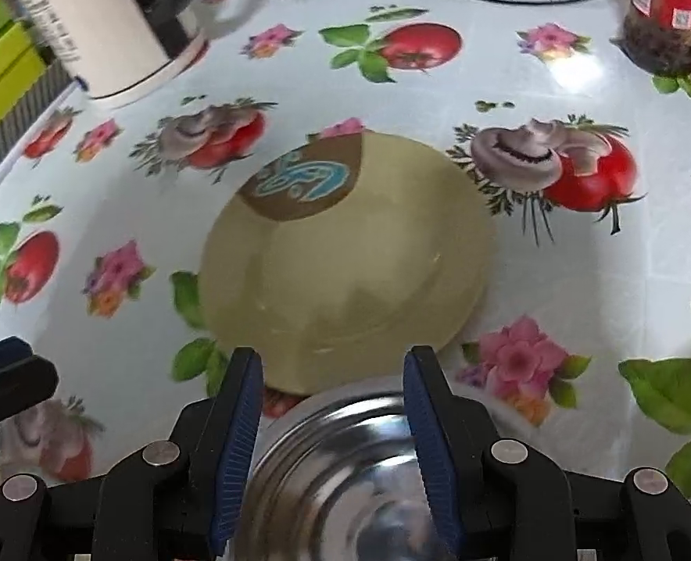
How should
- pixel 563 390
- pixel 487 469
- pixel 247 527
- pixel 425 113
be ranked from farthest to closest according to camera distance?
pixel 425 113 → pixel 563 390 → pixel 247 527 → pixel 487 469

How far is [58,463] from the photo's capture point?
23.1cm

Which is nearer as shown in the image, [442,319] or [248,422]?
[248,422]

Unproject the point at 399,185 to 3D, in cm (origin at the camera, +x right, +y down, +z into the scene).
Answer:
(2.9, -5.0, 25.0)

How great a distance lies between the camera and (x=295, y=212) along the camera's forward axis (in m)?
0.26

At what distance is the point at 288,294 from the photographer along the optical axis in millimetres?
244

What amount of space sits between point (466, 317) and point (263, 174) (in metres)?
0.14

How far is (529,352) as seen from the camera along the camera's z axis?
202mm

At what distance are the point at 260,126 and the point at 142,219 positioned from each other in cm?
10.7

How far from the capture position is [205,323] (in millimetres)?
255

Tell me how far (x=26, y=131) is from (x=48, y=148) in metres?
0.10

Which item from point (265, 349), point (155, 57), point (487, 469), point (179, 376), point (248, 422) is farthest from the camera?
point (155, 57)

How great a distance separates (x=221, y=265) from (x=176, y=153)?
0.448 ft

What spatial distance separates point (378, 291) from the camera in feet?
0.76

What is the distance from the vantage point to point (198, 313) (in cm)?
25.9

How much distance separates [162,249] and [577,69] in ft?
1.00

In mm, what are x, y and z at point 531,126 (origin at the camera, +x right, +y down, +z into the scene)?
(114, -91, 266)

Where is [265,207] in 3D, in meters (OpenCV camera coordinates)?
(-0.045, -0.041, 0.264)

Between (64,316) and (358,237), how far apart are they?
0.20 meters

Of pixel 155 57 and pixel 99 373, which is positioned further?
pixel 155 57

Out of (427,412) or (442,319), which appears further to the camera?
(442,319)

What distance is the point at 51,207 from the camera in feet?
1.15

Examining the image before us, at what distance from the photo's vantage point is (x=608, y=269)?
210mm
